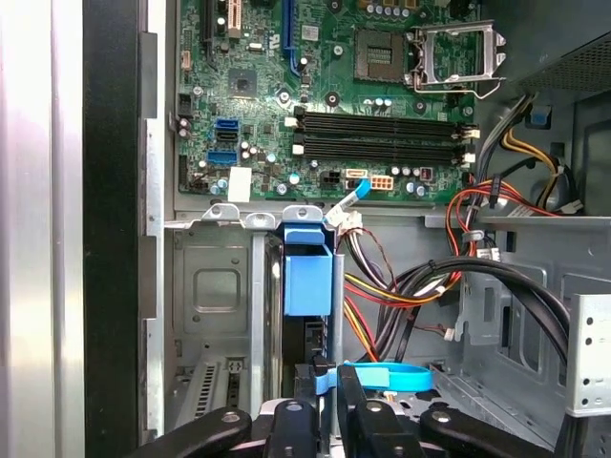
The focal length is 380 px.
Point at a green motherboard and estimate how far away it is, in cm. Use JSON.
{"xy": [287, 81], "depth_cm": 30.1}
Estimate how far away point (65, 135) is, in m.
0.29
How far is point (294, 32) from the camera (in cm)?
30.0
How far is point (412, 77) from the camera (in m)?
0.31
